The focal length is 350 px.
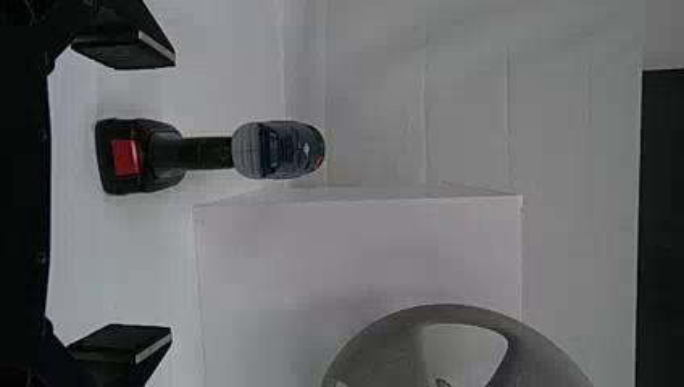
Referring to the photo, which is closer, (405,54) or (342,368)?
(342,368)

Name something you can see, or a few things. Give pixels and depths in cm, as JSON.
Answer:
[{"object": "wheel", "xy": [387, 342], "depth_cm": 33.5}, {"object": "drill", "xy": [278, 150], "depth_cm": 25.8}]

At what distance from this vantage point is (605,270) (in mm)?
984

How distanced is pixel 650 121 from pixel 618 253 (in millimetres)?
386

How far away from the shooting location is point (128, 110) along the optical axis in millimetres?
326

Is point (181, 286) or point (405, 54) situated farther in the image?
point (405, 54)

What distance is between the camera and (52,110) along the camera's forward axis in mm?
249

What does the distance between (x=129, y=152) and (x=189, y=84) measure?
0.663 feet

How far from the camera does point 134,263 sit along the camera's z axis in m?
0.330

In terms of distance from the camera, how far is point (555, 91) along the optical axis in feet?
3.157

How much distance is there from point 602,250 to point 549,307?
0.219 meters

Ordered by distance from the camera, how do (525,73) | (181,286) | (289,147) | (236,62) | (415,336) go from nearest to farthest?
(289,147)
(415,336)
(181,286)
(236,62)
(525,73)

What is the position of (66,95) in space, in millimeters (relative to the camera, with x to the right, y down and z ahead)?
(-208, -76, 261)

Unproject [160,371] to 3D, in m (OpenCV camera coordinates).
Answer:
(-0.191, 0.186, 0.366)

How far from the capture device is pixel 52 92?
0.250 m

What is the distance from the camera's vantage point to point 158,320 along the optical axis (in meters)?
0.363

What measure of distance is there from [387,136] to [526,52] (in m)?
0.447

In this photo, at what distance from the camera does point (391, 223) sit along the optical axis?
424 millimetres
